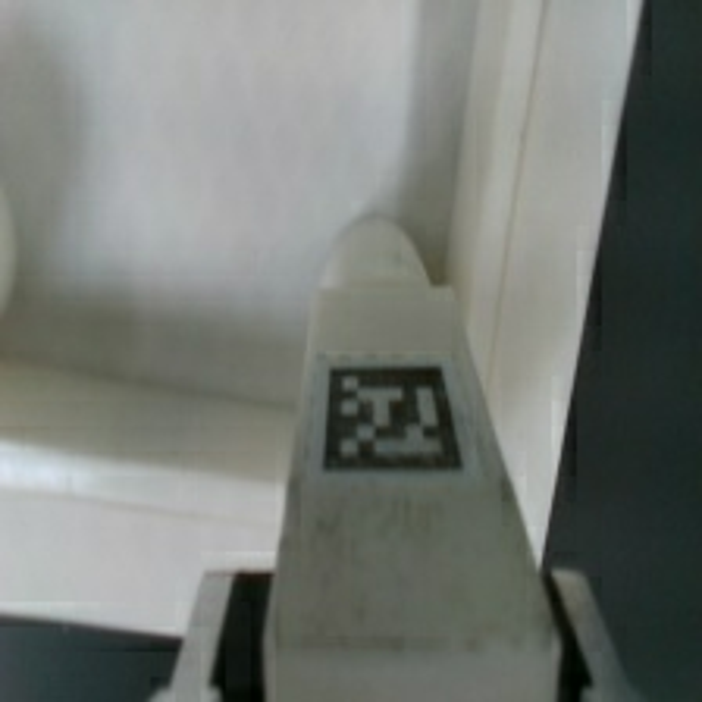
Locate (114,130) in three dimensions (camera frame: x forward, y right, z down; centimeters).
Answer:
(12.8, -6.2, -3.1)

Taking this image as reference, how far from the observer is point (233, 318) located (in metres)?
0.139

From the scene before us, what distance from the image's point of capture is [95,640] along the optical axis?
16.1 cm

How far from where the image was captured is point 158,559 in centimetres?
12.5

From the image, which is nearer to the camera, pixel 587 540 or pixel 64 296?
pixel 64 296

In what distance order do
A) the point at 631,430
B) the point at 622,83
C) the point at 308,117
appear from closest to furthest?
the point at 622,83 < the point at 308,117 < the point at 631,430

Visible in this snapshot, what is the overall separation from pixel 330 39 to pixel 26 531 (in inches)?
4.03

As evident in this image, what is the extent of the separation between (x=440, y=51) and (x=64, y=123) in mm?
97

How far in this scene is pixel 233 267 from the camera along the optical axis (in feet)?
0.449

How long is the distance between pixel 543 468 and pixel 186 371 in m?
0.098

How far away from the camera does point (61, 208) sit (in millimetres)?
131

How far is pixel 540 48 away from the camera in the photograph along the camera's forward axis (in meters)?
0.105

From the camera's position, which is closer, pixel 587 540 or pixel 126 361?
pixel 126 361

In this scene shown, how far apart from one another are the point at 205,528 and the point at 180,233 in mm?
45

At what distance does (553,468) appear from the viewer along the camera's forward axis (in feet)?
0.411

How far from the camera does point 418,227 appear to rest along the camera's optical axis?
0.449 feet

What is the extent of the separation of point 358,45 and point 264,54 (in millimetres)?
24

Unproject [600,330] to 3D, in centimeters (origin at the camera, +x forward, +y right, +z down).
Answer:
(14.9, 7.3, -0.2)

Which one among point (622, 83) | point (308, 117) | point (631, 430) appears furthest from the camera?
point (631, 430)

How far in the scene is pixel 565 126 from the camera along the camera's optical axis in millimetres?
108

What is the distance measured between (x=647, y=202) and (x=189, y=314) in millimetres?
131

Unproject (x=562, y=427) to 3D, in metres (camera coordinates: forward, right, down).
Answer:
(0.123, 0.051, 0.011)

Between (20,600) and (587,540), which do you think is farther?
(587,540)
